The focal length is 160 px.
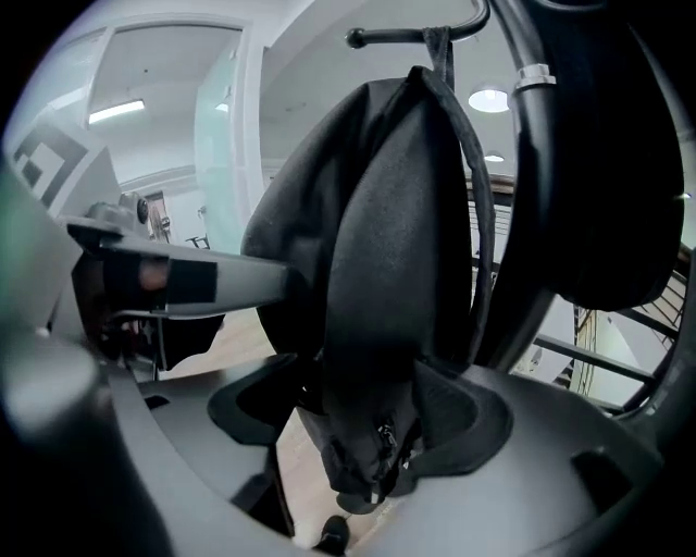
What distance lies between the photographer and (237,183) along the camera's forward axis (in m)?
0.746

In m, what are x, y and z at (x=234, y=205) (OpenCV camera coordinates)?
(-0.709, -0.432, 0.812)

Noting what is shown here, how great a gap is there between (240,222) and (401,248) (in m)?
1.073

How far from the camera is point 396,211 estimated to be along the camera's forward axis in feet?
0.222

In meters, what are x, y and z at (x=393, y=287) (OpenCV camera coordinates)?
(0.019, 0.005, 0.075)

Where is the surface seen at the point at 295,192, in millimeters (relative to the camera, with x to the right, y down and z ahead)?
(-32, -47, 83)

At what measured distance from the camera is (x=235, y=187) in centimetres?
74.9

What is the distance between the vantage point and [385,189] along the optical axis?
66 millimetres

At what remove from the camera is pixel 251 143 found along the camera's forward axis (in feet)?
2.331

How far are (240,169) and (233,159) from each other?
74 millimetres

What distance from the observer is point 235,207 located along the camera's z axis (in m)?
0.807

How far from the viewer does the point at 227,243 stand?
41.37 inches

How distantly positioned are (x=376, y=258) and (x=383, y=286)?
1.3 centimetres

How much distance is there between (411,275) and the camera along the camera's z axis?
0.074 metres

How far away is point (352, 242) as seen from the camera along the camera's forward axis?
0.071 metres
